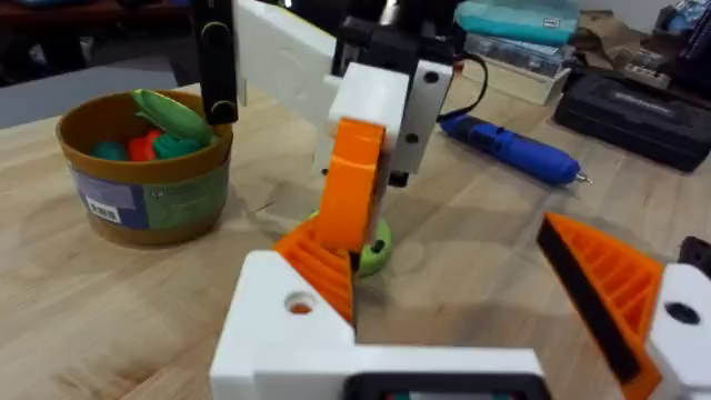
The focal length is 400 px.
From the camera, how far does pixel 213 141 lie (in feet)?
1.189

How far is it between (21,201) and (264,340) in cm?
43.4

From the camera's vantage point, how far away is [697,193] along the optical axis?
568mm

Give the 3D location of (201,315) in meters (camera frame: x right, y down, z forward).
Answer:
(-0.119, 0.087, 0.319)

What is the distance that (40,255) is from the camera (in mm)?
343

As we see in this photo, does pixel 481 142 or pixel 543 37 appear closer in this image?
pixel 481 142

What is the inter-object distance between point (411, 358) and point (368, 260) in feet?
0.963

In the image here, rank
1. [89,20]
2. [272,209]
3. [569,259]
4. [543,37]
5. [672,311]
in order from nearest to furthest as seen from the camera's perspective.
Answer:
1. [672,311]
2. [569,259]
3. [272,209]
4. [543,37]
5. [89,20]

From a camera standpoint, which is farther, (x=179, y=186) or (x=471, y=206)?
(x=471, y=206)

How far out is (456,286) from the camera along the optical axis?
38.0 cm

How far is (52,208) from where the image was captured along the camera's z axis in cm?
38.6

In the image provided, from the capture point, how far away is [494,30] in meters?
0.768

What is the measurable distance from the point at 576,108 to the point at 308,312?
72.2 cm

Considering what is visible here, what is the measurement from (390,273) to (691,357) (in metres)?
0.304

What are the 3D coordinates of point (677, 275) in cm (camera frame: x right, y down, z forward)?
(8.1, 1.8, 10.1)

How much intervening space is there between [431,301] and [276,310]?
0.300 metres

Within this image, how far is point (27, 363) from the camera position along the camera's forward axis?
0.273 m

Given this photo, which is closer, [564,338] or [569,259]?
[569,259]

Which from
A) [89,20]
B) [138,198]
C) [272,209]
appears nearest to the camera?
[138,198]

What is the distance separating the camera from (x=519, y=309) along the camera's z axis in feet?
1.205

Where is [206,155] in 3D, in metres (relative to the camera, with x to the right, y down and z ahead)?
(-0.118, -0.040, 0.327)

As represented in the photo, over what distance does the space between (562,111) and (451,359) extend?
72.7 cm

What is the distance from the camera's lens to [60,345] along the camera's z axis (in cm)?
28.5
